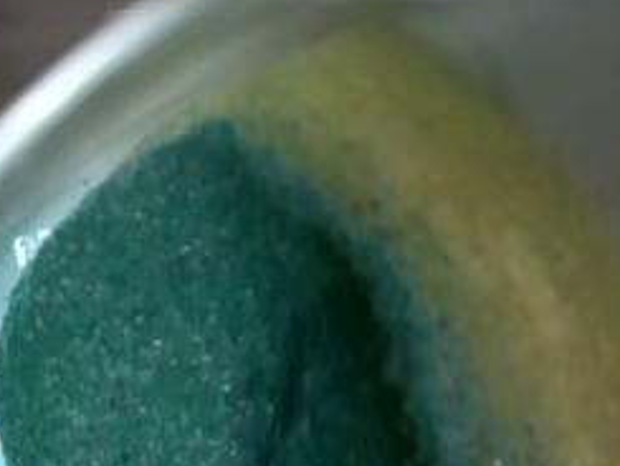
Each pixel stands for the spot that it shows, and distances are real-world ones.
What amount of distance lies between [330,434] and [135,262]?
0.090 ft

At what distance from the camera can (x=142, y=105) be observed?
0.082 m

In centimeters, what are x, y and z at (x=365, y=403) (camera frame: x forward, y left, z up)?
(8.8, -0.6, -1.8)

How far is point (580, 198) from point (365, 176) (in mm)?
26

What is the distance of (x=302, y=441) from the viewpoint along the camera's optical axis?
8.7cm

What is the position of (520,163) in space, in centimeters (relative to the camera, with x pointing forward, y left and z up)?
(9.4, -2.1, 0.7)

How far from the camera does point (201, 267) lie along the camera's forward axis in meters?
0.084

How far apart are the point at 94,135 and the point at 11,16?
0.015 metres

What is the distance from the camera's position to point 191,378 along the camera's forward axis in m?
0.083

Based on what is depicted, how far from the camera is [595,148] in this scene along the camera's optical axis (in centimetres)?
9.7

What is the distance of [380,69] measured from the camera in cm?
8.8

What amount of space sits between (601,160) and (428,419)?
3.3 centimetres

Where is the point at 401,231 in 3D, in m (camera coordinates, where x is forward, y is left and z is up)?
(0.088, -0.009, 0.000)

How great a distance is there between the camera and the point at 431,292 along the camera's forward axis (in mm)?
90

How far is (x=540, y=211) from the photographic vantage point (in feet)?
0.312

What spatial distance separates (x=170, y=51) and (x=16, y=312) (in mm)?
31

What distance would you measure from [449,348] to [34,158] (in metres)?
0.048

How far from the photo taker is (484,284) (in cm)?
9.1
